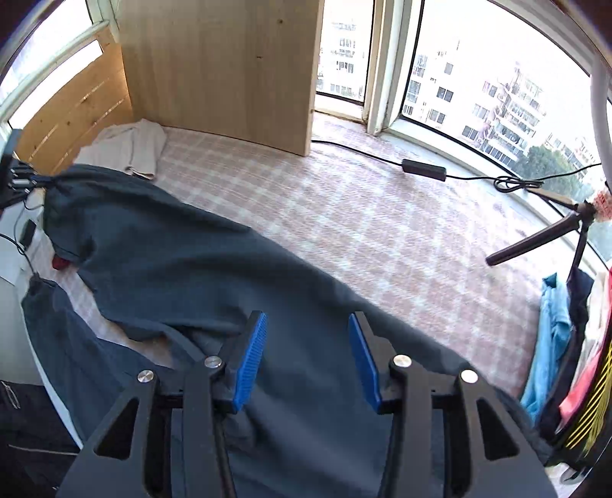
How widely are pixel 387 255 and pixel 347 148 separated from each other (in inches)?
7.33

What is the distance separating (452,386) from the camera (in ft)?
0.209

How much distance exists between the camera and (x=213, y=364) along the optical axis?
0.242 feet

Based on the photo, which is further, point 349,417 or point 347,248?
point 347,248

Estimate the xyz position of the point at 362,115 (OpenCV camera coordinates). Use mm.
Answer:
(98, -247, 349)

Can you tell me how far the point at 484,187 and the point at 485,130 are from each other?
0.103 meters

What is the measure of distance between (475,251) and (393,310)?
5.93 inches

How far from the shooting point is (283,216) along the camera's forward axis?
28.5cm

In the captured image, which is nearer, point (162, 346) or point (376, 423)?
point (376, 423)

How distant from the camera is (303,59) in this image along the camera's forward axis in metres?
0.210

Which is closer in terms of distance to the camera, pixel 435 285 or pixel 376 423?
pixel 376 423

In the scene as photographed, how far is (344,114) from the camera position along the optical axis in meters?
0.363

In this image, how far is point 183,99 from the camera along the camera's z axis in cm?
32.6

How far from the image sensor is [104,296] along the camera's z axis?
0.742 feet

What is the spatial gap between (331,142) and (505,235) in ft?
1.033

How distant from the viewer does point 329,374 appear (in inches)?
8.10

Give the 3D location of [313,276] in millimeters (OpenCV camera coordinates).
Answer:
(7, 18, 233)

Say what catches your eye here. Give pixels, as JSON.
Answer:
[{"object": "tripod leg", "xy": [536, 241]}]
